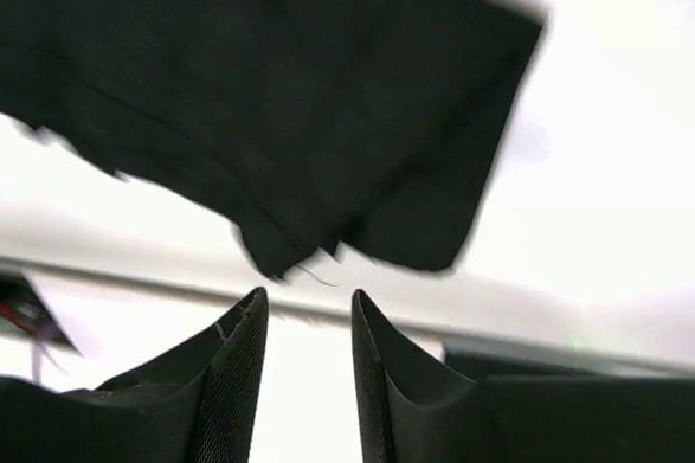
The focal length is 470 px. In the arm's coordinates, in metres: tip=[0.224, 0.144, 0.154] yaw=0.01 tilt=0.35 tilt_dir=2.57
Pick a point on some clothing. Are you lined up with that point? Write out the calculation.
Clothing: pixel (322, 100)
Going straight down, the gripper lands at: (390, 123)
Error right in the image ≈ -0.039 m
Error up in the image ≈ 0.007 m
Image right, in the arm's axes = (cos(yaw), sin(yaw)) = (cos(0.01), sin(0.01)) = (1.000, 0.010)
Image up, in the arm's axes = (-sin(yaw), cos(yaw)) = (-0.010, 1.000)
Move = error right * image right + error up * image up = -0.039 * (1.000, 0.010) + 0.007 * (-0.010, 1.000) = (-0.039, 0.007) m
Target = tip + move = (0.224, 0.144) + (-0.039, 0.007) = (0.185, 0.151) m
Distance to move = sqrt((-0.039)^2 + 0.007^2) = 0.040 m
Lined up (within 0.02 m)? 0.040 >= 0.02, so no
